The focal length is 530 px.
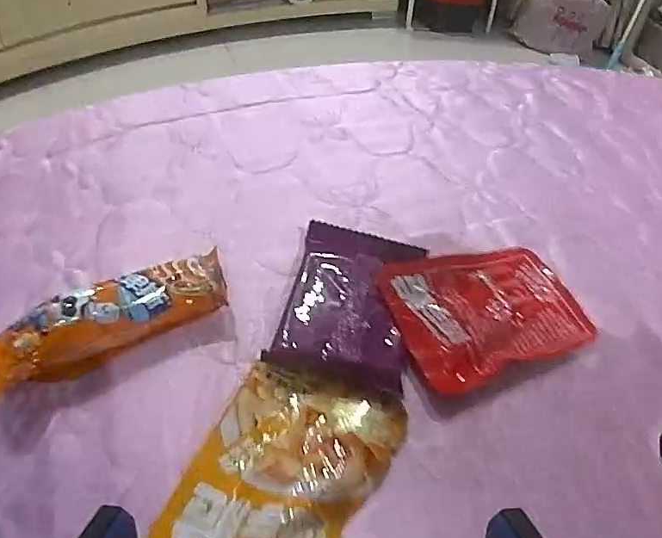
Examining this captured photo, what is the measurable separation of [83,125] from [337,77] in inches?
6.92

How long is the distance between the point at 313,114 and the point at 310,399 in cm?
20.0

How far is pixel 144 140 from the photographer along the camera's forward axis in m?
0.30

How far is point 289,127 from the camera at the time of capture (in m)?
0.31

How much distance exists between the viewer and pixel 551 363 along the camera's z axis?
0.21 metres

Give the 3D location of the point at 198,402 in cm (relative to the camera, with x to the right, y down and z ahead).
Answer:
(-4.9, 4.8, 18.5)

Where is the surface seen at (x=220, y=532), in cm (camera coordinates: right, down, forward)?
(-3.5, 8.3, 15.0)

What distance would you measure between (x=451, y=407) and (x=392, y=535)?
0.182 ft

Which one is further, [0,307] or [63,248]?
[63,248]

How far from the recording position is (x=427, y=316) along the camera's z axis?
20.9 cm

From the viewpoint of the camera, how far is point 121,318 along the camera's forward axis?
185 mm

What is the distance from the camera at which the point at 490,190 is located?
28.4 cm

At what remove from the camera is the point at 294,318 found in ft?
0.67

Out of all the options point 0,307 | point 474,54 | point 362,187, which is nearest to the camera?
point 0,307

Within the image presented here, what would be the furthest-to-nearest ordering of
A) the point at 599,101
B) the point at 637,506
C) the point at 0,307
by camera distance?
the point at 599,101
the point at 0,307
the point at 637,506

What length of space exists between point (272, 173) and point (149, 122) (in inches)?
3.91

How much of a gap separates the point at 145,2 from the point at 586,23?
1323 mm

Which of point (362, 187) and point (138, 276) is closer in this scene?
point (138, 276)

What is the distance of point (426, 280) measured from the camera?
222 mm

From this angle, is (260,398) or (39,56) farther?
(39,56)

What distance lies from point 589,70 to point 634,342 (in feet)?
1.06

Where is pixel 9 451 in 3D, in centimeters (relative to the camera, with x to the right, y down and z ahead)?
(-12.2, 6.4, 16.3)

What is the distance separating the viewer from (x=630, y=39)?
1.56 metres
